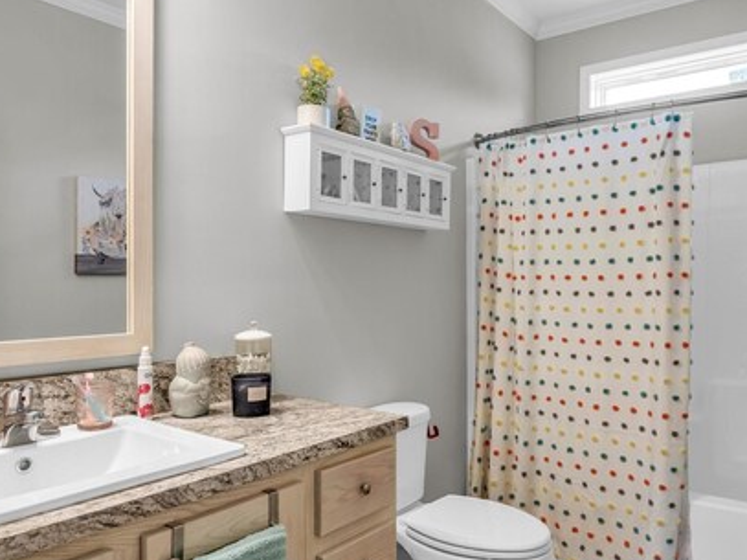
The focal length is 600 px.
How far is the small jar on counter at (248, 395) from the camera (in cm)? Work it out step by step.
Opposite edges: (251, 372), (251, 418)
Physical span ≈ 11.3 cm
Apparent span = 418 - 372 = 46 px
Depth = focal length · physical span / apparent span = 600 · 11.3 / 46 = 147.4 cm
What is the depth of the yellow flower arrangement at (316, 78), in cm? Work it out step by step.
Opposite edges: (316, 56), (316, 105)
Physical span ≈ 15.2 cm
Apparent span = 105 - 56 = 49 px
Depth = focal length · physical span / apparent span = 600 · 15.2 / 49 = 186.1 cm
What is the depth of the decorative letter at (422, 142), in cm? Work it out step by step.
Opposite edges: (426, 119), (427, 157)
Physical span ≈ 15.4 cm
Apparent span = √((427 - 426)² + (157 - 119)²) = 38 px
Depth = focal length · physical span / apparent span = 600 · 15.4 / 38 = 243.2 cm
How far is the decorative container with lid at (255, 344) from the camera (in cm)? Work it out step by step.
Opposite edges: (253, 321), (253, 373)
Physical span ≈ 13.9 cm
Apparent span = 373 - 321 = 52 px
Depth = focal length · physical span / apparent span = 600 · 13.9 / 52 = 160.4 cm
